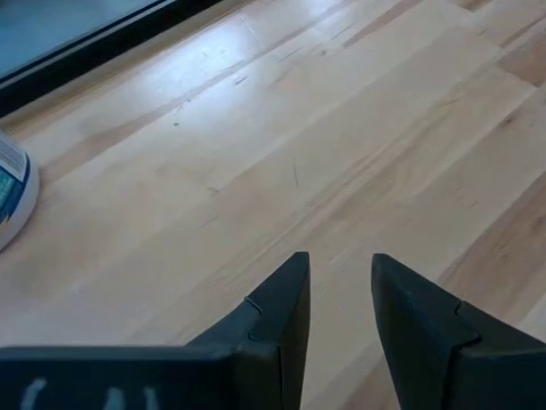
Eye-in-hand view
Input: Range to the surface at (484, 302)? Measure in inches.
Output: 7.3
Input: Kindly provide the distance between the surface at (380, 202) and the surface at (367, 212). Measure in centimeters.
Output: 1.1
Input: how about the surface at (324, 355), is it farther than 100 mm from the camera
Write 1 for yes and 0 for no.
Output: 1
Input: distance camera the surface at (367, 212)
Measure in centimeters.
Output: 22.4
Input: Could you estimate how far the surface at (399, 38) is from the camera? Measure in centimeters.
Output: 30.3
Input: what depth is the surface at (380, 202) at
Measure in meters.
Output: 0.226
